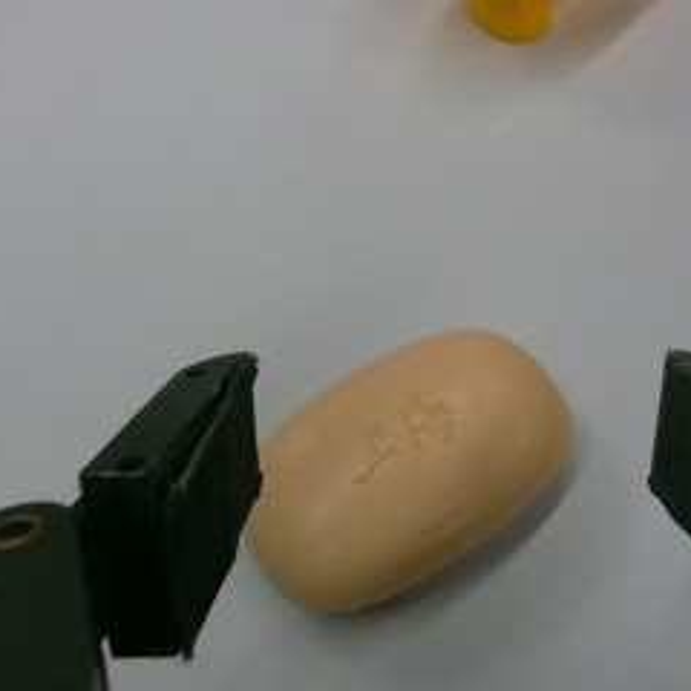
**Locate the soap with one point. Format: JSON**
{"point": [410, 464]}

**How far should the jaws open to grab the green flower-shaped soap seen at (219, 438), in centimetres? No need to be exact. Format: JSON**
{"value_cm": null}

